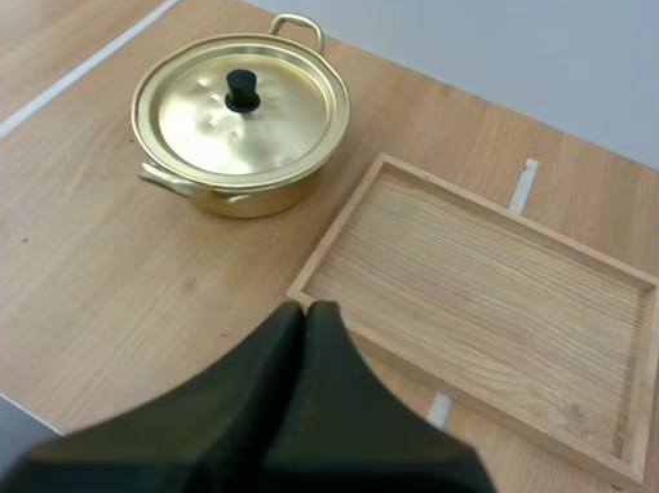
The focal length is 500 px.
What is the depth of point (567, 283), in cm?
40.6
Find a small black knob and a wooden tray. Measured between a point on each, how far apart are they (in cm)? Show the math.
Small black knob: pixel (242, 98), depth: about 38.1 cm
Wooden tray: pixel (530, 325), depth: about 38.1 cm
Gap in the image plane: about 28.0 cm
Depth gap = 38.1 - 38.1 = 0.0 cm
Distance = sqrt(gap in the image plane^2 + depth gap^2) = sqrt(28.0^2 + 0.0^2) = 28.0 cm
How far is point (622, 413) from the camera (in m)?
0.348
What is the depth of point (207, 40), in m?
0.435
